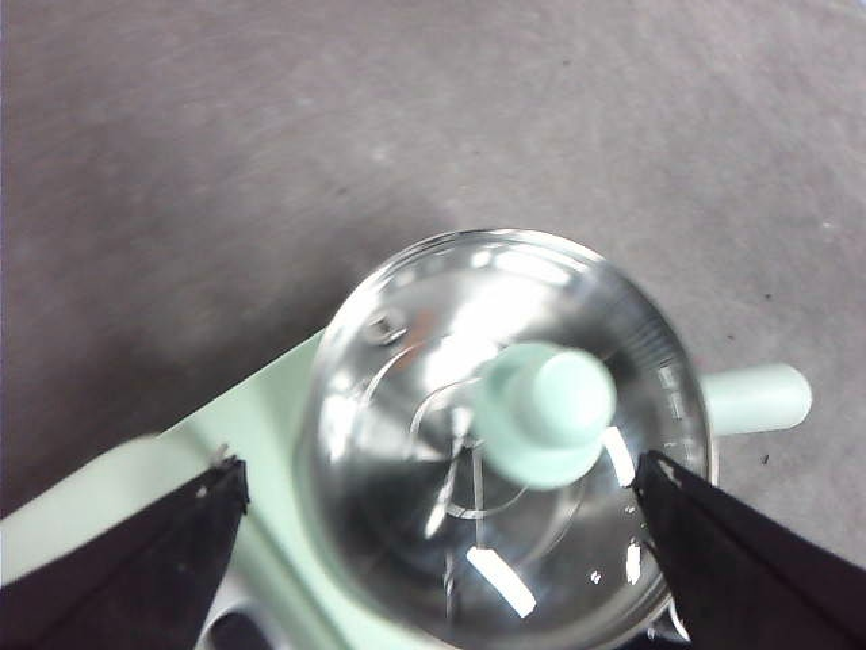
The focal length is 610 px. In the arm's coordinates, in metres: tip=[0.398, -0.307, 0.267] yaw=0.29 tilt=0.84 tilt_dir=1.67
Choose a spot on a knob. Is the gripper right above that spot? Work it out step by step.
Knob: pixel (544, 410)
Spot straight below the gripper: (387, 538)
Gap right in the picture ≈ 0.041 m
Gap up in the picture ≈ 0.032 m
Picture right, in the arm's axes = (cos(yaw), sin(yaw)) = (cos(0.29), sin(0.29)) = (0.958, 0.286)
Picture up, in the arm's axes = (-sin(yaw), cos(yaw)) = (-0.286, 0.958)
Move = gap right × picture right + gap up × picture up = 0.041 × (0.958, 0.286) + 0.032 × (-0.286, 0.958) = (0.030, 0.042) m
Goal = tip + move = (0.398, -0.307) + (0.030, 0.042) = (0.428, -0.265) m
Length of the move = √(0.030² + 0.042²) = 0.052 m
Lined up (within 0.02 m)? 0.052 ≥ 0.02, so no
